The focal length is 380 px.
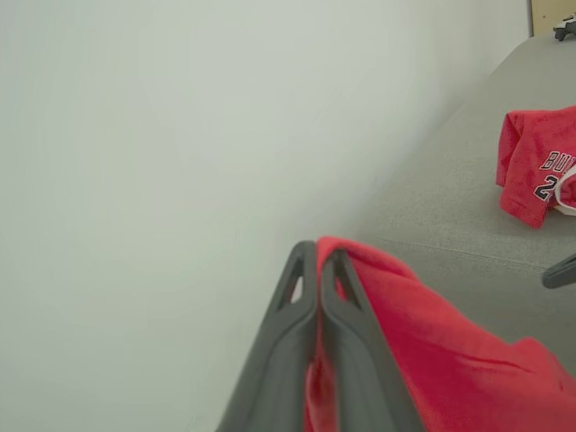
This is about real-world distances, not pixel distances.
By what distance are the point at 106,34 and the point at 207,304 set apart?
20.65 inches

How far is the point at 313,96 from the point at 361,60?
8.46 inches

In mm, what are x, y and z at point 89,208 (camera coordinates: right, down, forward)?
(-323, -13, 653)

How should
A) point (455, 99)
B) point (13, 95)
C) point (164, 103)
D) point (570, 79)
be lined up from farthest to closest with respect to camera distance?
1. point (455, 99)
2. point (570, 79)
3. point (164, 103)
4. point (13, 95)

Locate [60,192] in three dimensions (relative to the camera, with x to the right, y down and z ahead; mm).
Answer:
(-352, -36, 623)

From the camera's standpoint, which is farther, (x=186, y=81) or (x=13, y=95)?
(x=186, y=81)

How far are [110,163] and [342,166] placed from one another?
584mm

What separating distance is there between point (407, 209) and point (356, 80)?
49.5cm

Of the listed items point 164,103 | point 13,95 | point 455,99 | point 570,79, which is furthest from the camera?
point 455,99

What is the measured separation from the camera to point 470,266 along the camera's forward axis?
56.2cm

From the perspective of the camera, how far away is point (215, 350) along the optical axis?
2.774 ft

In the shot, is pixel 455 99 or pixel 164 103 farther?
pixel 455 99

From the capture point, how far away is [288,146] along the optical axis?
0.906m

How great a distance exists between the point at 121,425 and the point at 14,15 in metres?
0.699

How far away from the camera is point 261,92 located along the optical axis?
32.92 inches

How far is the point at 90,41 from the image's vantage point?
0.617 metres

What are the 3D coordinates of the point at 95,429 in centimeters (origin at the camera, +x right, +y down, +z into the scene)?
(-34.7, 38.5, 69.7)

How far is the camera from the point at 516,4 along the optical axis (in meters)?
1.731

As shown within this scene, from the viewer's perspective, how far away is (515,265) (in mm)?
513

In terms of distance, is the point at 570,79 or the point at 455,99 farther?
the point at 455,99

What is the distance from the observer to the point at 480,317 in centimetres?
57.2

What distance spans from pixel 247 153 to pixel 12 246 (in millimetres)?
442

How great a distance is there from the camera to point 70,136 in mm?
619
